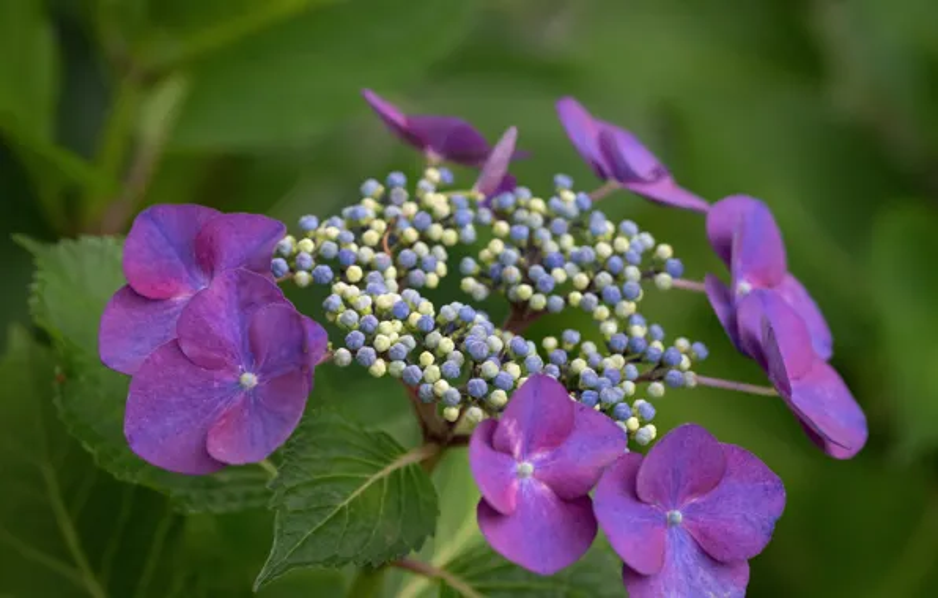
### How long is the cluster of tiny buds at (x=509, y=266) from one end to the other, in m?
about 0.065 metres

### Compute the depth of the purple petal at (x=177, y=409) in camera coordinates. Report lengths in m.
about 0.250 metres

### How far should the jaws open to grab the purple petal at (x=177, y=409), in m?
about 0.017 metres

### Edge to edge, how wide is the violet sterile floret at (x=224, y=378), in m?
about 0.028 metres

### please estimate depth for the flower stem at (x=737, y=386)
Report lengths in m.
about 0.277 metres

